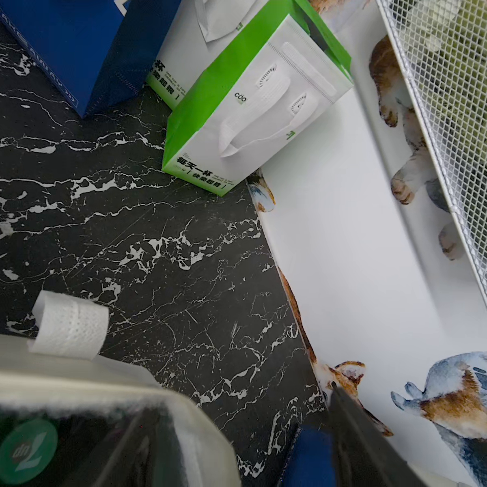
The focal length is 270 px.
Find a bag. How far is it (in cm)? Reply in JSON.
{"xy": [274, 80], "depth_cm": 29.0}
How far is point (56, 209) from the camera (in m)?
0.32
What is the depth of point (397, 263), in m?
0.44
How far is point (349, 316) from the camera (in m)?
0.52
